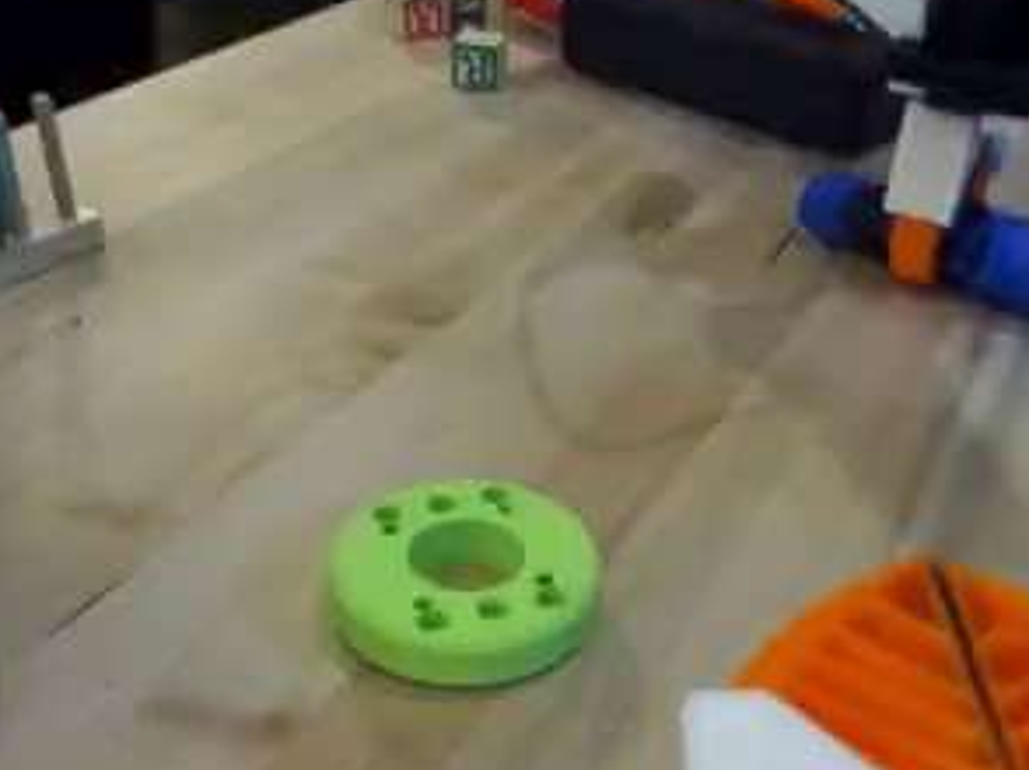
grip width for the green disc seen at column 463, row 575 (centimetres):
8.6
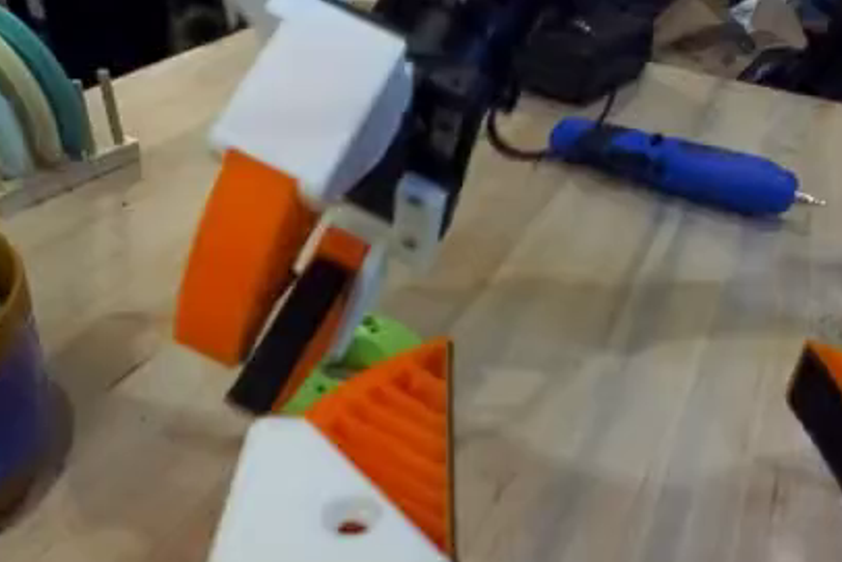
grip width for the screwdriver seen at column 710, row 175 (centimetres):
4.1
